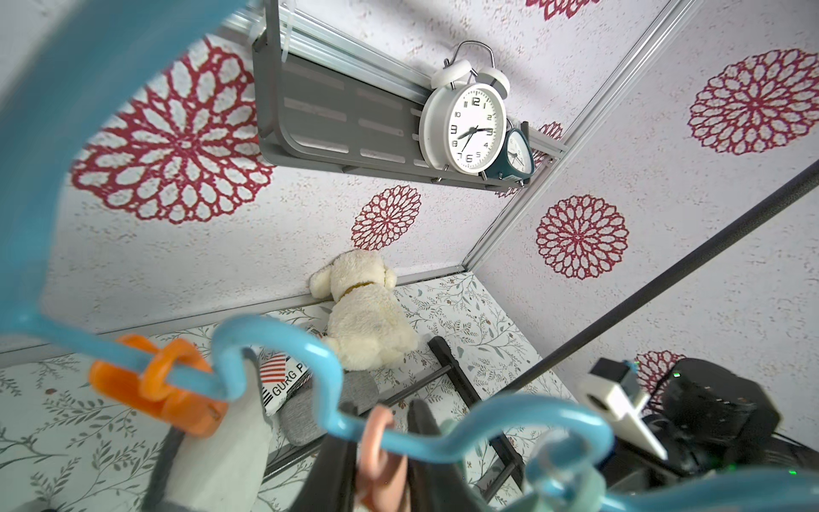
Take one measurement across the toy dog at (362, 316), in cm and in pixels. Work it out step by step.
Real size ≈ 23.2 cm
Edges: (339, 254), (381, 367)
Size in the image = sqrt((381 - 339)^2 + (367 - 254)^2) = 121 px
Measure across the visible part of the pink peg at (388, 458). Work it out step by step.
Real size ≈ 1.2 cm
Edges: (358, 458), (407, 458)
Size in the image = 407 - 358 = 49 px
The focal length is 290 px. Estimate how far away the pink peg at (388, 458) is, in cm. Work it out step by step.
Depth = focal length * real size / size in the image = 290 * 1.2 / 49 = 7.1 cm
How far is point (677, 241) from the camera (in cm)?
64.5
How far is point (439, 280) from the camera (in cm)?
88.1
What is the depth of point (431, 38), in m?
0.379
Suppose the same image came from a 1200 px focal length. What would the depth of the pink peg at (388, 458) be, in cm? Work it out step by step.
Depth = focal length * real size / size in the image = 1200 * 1.2 / 49 = 29.4 cm
